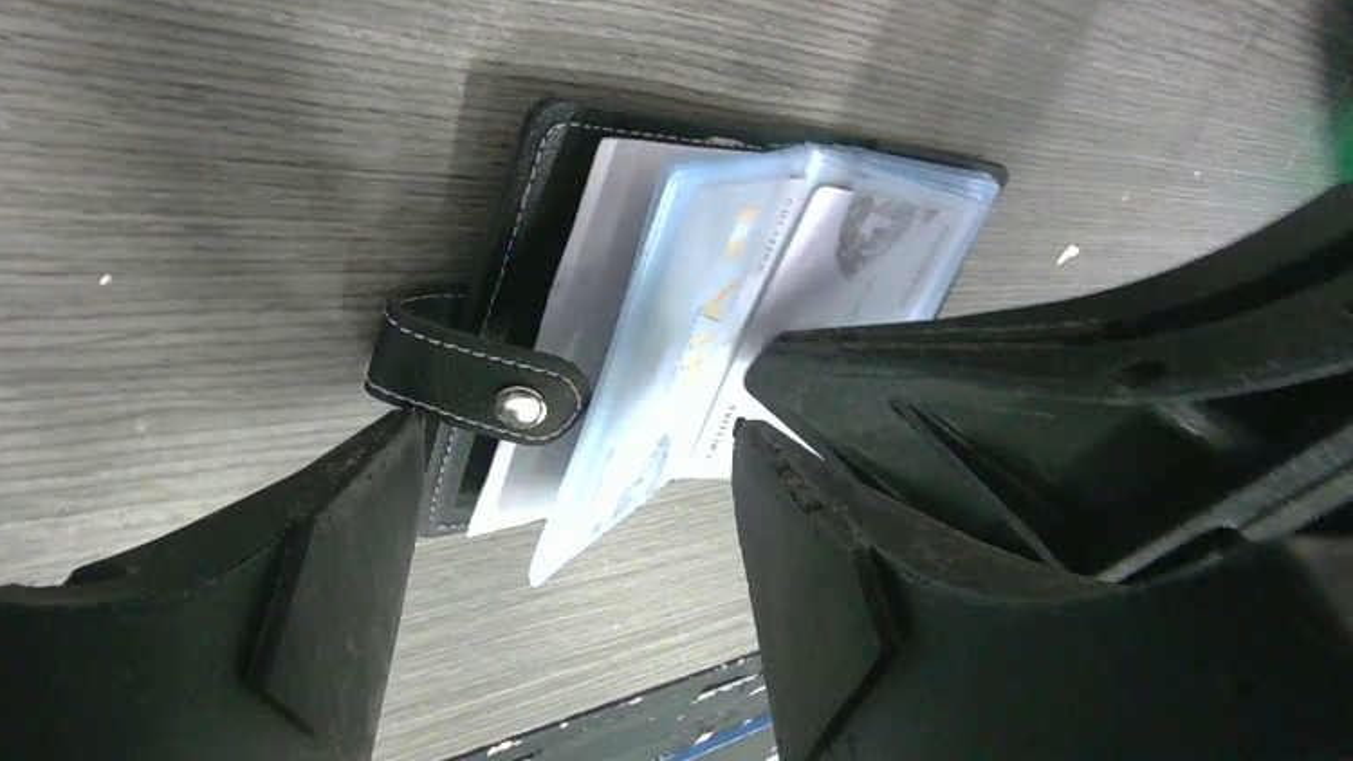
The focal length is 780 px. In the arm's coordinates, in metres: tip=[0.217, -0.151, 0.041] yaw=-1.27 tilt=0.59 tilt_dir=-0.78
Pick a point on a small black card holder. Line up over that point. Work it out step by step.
Small black card holder: pixel (457, 368)
Going straight down, the gripper lands at: (523, 365)
Error right in the picture ~ -0.020 m
Error up in the picture ~ 0.017 m
Picture right, in the arm's axes = (cos(yaw), sin(yaw)) = (cos(-1.27), sin(-1.27)) = (0.296, -0.955)
Picture up, in the arm's axes = (-sin(yaw), cos(yaw)) = (0.955, 0.296)
Move = error right * picture right + error up * picture up = -0.020 * (0.296, -0.955) + 0.017 * (0.955, 0.296) = (0.010, 0.024) m
Goal = tip + move = (0.217, -0.151) + (0.010, 0.024) = (0.227, -0.127) m
Length of the move = sqrt(0.010**2 + 0.024**2) = 0.026 m
Lined up already (within 0.02 m)? 0.026 >= 0.02, so no
